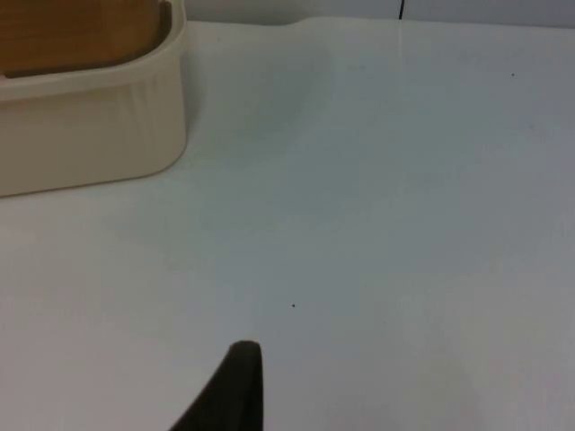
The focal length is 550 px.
1. Estimate the distance from the camera to the surface at (189, 252). Give it in inches. Answer in a sentence.
As far as I can tell, the surface at (189, 252) is 18.8 inches from the camera.
2. Estimate the distance from the camera to the surface at (289, 328). Give it in inches. Answer in a sentence.
As far as I can tell, the surface at (289, 328) is 16.9 inches from the camera.
3. Estimate the distance from the camera to the surface at (243, 239). Give it in inches. Answer in a sentence.
As far as I can tell, the surface at (243, 239) is 19.2 inches from the camera.
4. Estimate the distance from the camera to the surface at (367, 77). Give it in inches. Answer in a sentence.
As far as I can tell, the surface at (367, 77) is 25.5 inches from the camera.
5. Estimate the distance from the camera to the surface at (41, 241). Give it in inches. Answer in a sentence.
As far as I can tell, the surface at (41, 241) is 19.0 inches from the camera.
6. Estimate the distance from the camera to the surface at (332, 335). Give it in inches. Answer in a sentence.
As far as I can tell, the surface at (332, 335) is 16.8 inches from the camera.
